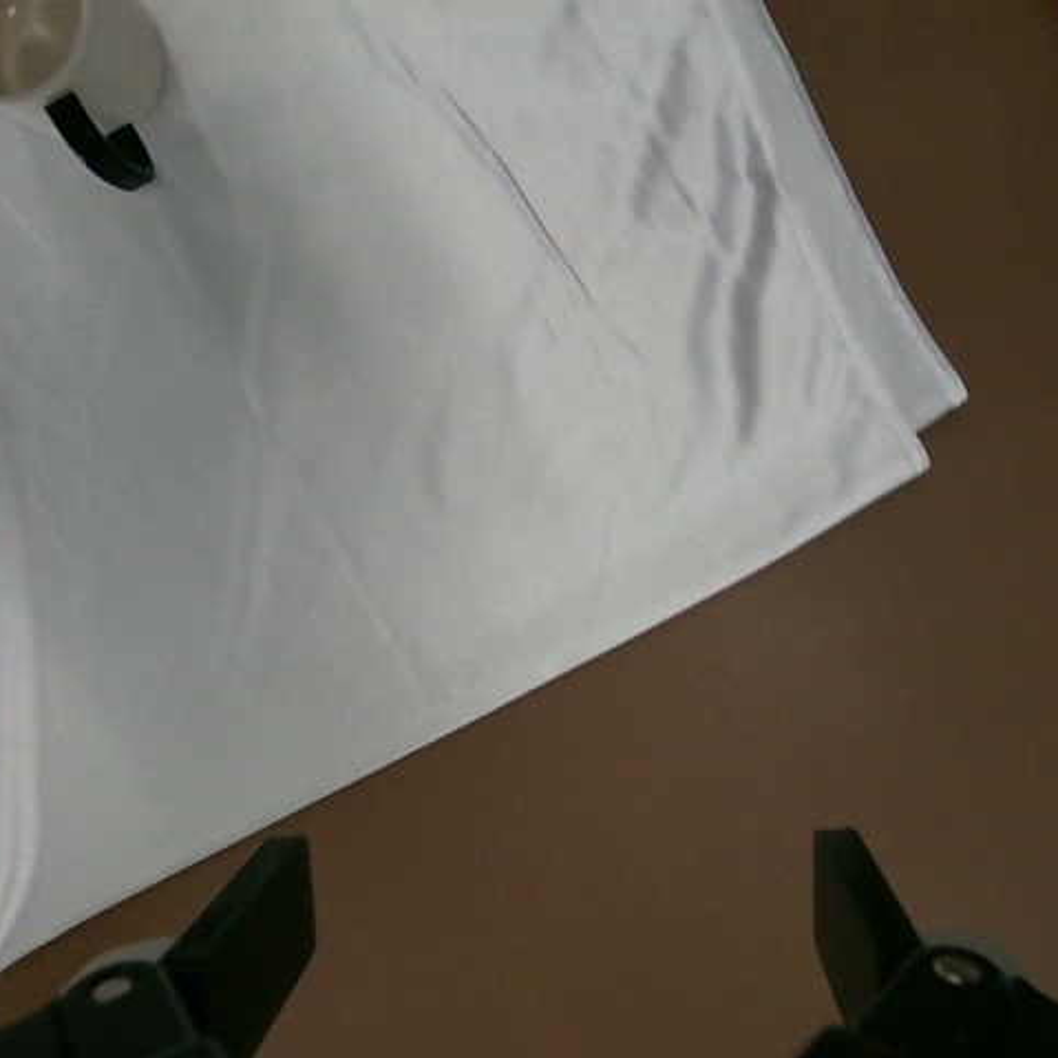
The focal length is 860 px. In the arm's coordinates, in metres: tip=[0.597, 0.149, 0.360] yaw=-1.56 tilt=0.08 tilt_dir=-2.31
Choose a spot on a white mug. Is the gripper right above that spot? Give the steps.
White mug: at (73, 67)
Spot straight below the gripper: (560, 529)
Gap right in the picture ≈ -0.214 m
Gap up in the picture ≈ 0.232 m
Picture right, in the arm's axes = (cos(yaw), sin(yaw)) = (cos(-1.56), sin(-1.56)) = (0.011, -1.000)
Picture up, in the arm's axes = (-sin(yaw), cos(yaw)) = (1.000, 0.011)
Move = gap right · picture right + gap up · picture up = -0.214 · (0.011, -1.000) + 0.232 · (1.000, 0.011) = (0.230, 0.217) m
Goal = tip + move = (0.597, 0.149) + (0.230, 0.217) = (0.827, 0.366) m
Length of the move = √(0.230² + 0.217²) = 0.316 m
Lined up (within 0.02 m)? 0.316 ≥ 0.02, so no
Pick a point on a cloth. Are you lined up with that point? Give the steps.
Cloth: at (495, 325)
Spot straight below the gripper: (560, 529)
Gap right in the picture ≈ -0.034 m
Gap up in the picture ≈ 0.121 m
Picture right, in the arm's axes = (cos(yaw), sin(yaw)) = (cos(-1.56), sin(-1.56)) = (0.011, -1.000)
Picture up, in the arm's axes = (-sin(yaw), cos(yaw)) = (1.000, 0.011)
Move = gap right · picture right + gap up · picture up = -0.034 · (0.011, -1.000) + 0.121 · (1.000, 0.011) = (0.121, 0.035) m
Goal = tip + move = (0.597, 0.149) + (0.121, 0.035) = (0.718, 0.184) m
Length of the move = √(0.121² + 0.035²) = 0.126 m
Lined up (within 0.02 m)? 0.126 ≥ 0.02, so no
